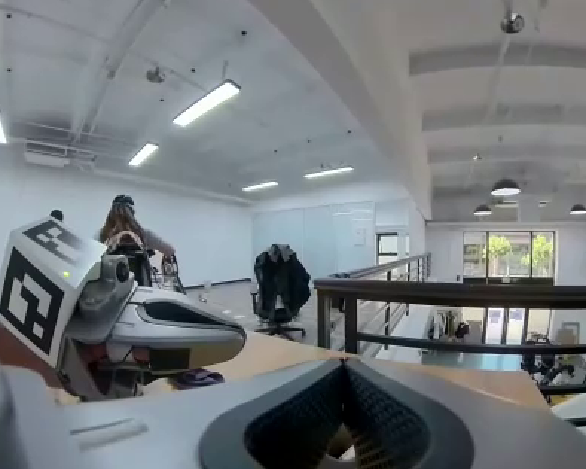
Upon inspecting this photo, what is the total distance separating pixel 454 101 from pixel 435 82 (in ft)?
2.112

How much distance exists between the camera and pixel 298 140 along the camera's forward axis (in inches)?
202.37

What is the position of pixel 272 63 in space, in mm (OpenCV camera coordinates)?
(-372, -2335, 2820)

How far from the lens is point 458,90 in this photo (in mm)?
2602

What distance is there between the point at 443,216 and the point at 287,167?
4.599m

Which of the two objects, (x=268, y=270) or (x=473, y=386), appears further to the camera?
(x=268, y=270)

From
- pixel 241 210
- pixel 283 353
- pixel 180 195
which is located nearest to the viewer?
pixel 283 353

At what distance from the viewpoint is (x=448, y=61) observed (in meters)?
2.146

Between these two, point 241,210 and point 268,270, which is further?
point 241,210

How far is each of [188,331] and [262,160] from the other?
659.9 cm

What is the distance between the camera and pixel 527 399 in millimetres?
283

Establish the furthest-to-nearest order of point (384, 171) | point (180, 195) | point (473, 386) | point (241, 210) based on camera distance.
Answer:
point (241, 210), point (180, 195), point (384, 171), point (473, 386)

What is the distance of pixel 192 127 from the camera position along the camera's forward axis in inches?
180.55

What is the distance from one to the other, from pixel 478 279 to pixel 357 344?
244.45 inches

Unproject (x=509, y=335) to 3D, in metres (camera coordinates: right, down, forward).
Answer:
(6.271, 2.934, 4.295)

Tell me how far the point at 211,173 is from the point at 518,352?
733.6cm

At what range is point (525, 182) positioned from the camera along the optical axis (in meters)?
3.848

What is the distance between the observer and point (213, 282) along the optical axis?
6603 mm

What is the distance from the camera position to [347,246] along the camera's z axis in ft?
18.261

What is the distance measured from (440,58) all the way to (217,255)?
22.181 ft

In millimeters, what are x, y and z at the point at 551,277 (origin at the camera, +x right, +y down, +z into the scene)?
(6885, 995, 3557)

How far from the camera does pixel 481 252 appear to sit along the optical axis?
478.7cm

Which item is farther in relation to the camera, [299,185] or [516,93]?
[299,185]
